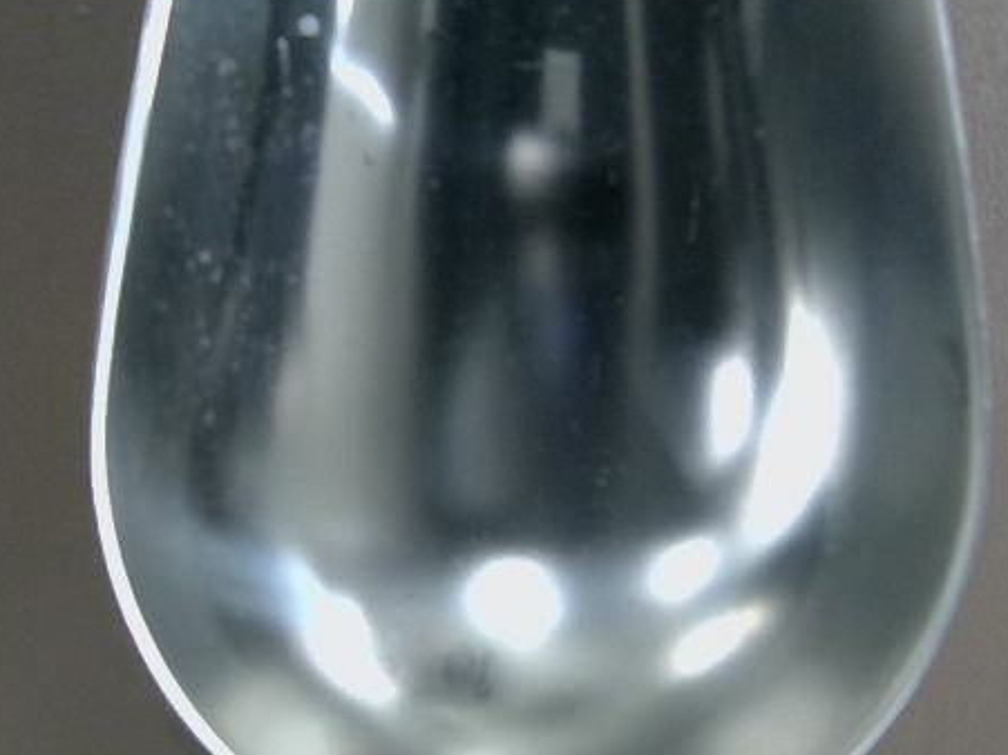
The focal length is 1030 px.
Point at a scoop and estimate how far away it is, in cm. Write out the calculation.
Position in the image: (539, 443)
Edge pixels: (97, 502), (977, 502)
Apparent size = 977 - 97 = 880 px
Physical size: about 12.7 cm
Distance from the camera = focal length * physical size / apparent size = 1030 * 12.7 / 880 = 14.9 cm
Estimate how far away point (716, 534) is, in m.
0.149
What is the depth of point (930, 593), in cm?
15.1
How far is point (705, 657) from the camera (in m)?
0.147
